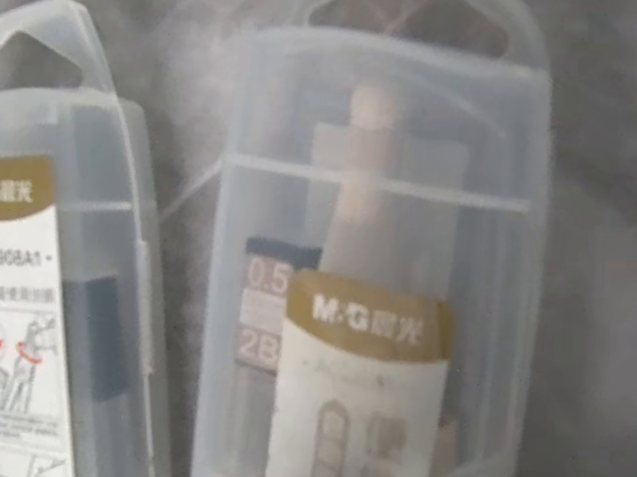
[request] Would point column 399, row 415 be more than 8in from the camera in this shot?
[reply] No.
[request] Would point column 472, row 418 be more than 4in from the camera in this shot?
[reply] No.
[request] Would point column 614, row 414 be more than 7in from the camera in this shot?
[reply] No.
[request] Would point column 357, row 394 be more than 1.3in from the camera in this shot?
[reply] Yes.
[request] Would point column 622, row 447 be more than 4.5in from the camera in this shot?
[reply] No.
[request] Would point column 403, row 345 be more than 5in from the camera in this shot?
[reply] No.
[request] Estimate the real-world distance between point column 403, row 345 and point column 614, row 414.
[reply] 1.2in.
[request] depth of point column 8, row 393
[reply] 4.3in.
